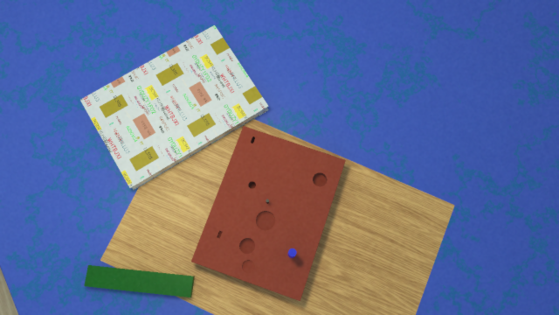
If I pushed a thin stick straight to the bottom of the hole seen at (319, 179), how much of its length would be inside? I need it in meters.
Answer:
0.012
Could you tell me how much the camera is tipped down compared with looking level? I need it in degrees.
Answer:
75
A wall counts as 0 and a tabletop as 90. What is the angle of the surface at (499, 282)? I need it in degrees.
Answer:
90
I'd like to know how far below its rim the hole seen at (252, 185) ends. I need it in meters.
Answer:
0.017
